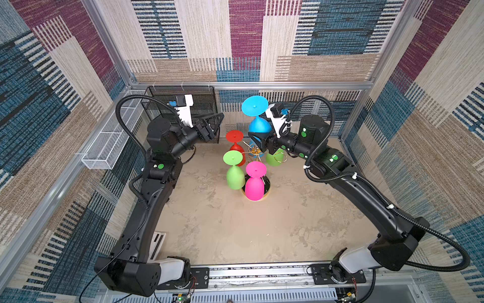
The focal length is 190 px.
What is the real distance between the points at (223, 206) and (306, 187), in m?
0.44
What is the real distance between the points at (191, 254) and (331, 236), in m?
0.61
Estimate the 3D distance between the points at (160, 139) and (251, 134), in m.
0.27
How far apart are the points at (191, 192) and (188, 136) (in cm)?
47.3
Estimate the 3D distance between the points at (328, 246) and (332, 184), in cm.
47.9
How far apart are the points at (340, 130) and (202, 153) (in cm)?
88.6
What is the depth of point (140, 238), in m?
0.41
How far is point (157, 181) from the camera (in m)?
0.47
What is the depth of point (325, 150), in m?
0.53
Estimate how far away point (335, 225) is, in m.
0.88
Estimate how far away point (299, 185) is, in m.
1.01
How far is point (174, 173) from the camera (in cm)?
49.6
